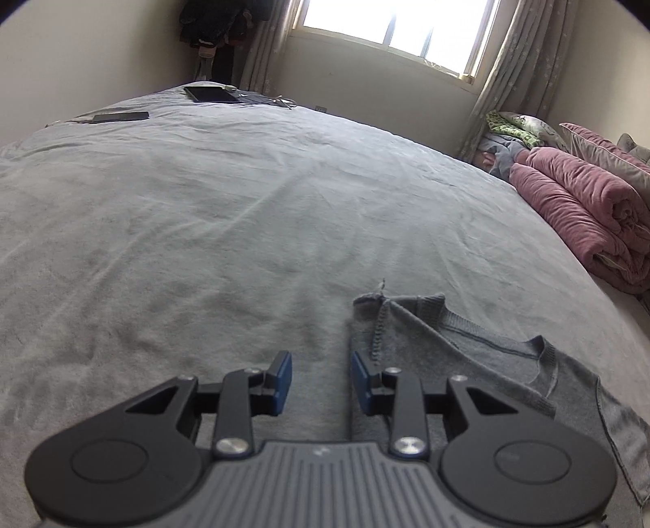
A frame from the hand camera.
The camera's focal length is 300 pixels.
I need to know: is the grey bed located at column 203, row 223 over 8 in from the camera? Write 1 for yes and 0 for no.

1

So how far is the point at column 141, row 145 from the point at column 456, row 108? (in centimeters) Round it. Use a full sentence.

The actual distance between the point at column 141, row 145 and the point at column 456, row 108 is close to 215 cm.

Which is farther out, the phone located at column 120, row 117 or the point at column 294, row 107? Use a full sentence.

As for the phone located at column 120, row 117 and the point at column 294, row 107, the farther away is the point at column 294, row 107.

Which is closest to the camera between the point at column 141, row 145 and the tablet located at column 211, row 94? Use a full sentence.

Out of the point at column 141, row 145 and the tablet located at column 211, row 94, closest to the camera is the point at column 141, row 145.

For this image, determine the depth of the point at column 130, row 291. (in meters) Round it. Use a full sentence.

Relative to the camera, the point at column 130, row 291 sits at a depth of 0.20 m.

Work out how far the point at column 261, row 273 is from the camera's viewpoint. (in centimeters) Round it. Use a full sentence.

Relative to the camera, the point at column 261, row 273 sits at a depth of 26 cm.

